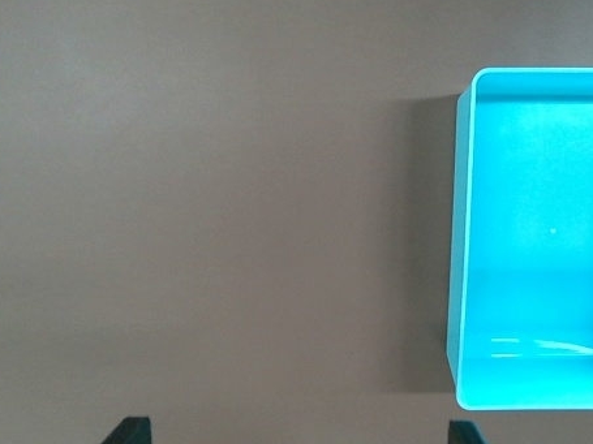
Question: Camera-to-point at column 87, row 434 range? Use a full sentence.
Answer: From the viewpoint of this photo, the point at column 87, row 434 is 62.4 centimeters away.

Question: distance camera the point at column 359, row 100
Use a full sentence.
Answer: The point at column 359, row 100 sits 53.9 centimeters from the camera.

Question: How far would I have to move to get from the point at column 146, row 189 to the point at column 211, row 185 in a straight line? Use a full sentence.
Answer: Taking depth into account, the point at column 146, row 189 and the point at column 211, row 185 are 7.3 centimeters apart.

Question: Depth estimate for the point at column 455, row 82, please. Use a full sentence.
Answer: The z-distance from the camera to the point at column 455, row 82 is 52.7 centimeters.

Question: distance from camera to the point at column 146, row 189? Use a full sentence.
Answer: The distance between the lens and the point at column 146, row 189 is 57.4 centimeters.

